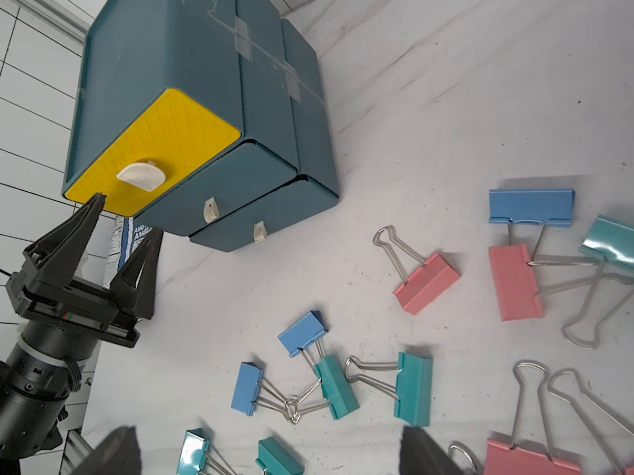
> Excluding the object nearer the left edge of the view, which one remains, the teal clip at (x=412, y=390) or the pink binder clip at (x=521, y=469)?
the pink binder clip
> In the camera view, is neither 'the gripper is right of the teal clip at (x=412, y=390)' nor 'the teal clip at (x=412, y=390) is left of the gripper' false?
no
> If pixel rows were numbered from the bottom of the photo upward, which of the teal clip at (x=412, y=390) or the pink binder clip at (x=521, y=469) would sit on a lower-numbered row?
the pink binder clip
